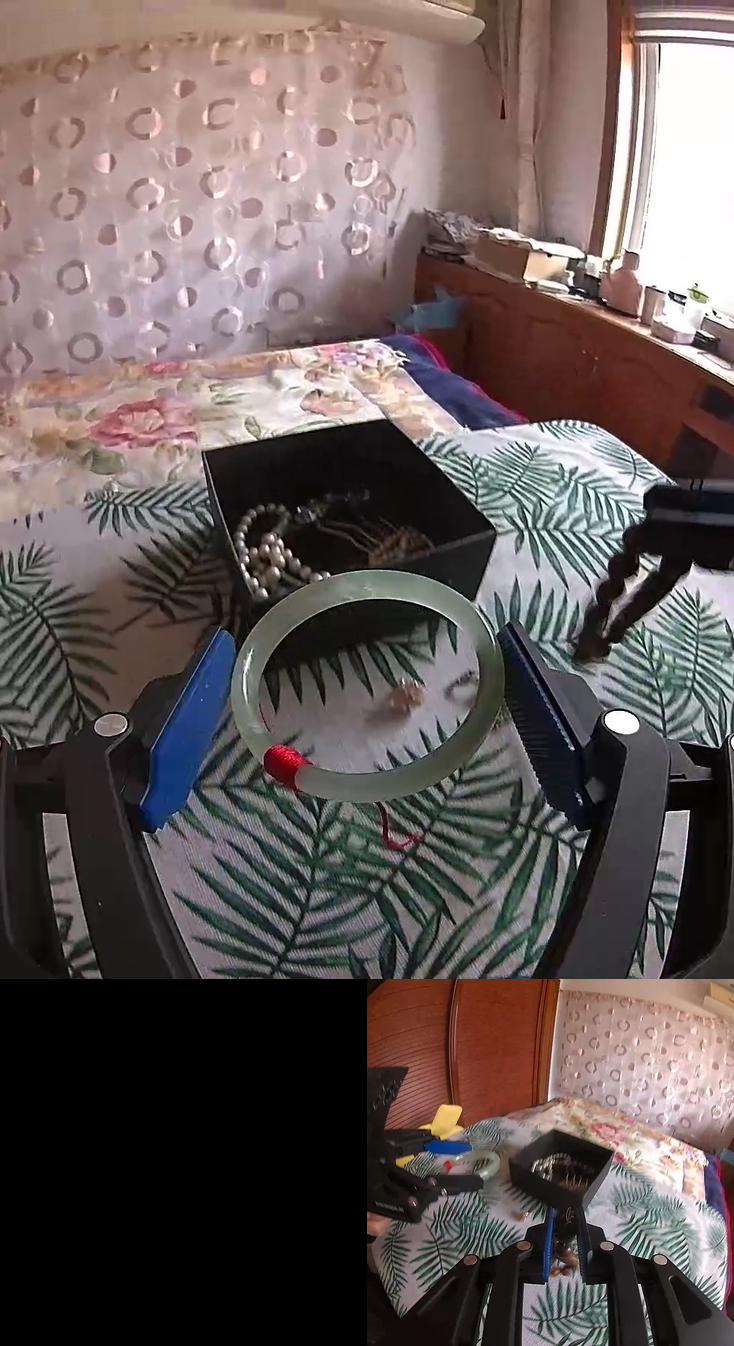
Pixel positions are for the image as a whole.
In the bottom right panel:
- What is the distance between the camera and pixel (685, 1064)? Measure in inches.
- 46.0 inches.
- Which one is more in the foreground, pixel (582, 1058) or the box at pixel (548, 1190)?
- The box at pixel (548, 1190).
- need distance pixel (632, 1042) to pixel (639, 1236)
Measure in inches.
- 78.5 inches.
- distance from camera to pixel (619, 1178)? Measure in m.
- 0.307 meters.
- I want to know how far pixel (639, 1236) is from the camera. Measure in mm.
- 211 millimeters.
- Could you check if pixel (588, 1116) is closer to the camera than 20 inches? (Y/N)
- N.
